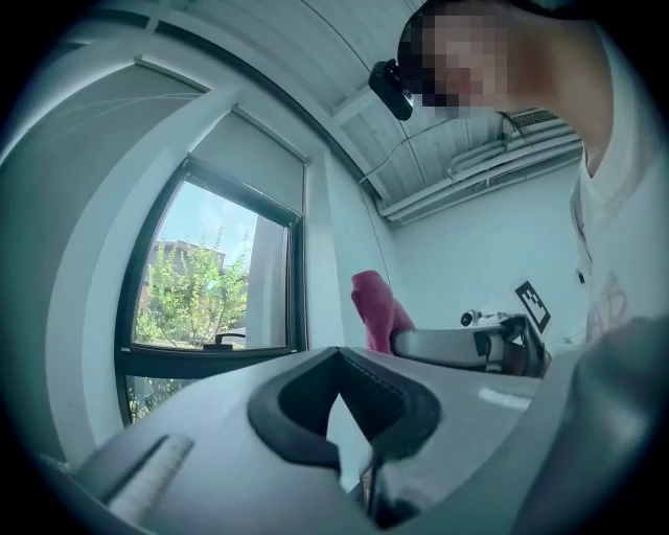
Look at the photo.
lens-to-cloth seen at (378, 307) distance (centimeters): 11.8
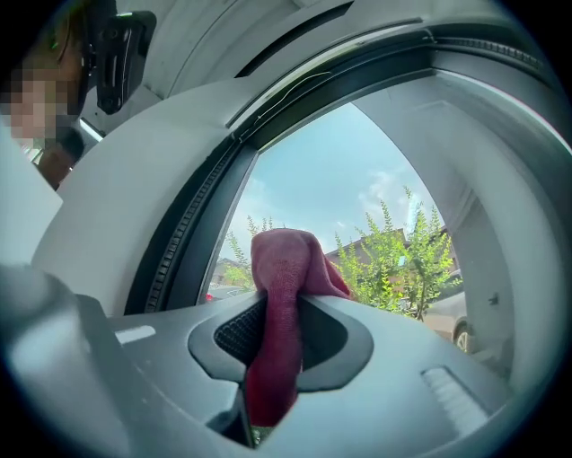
lens-to-cloth seen at (279, 286) distance (centimeters): 9.4
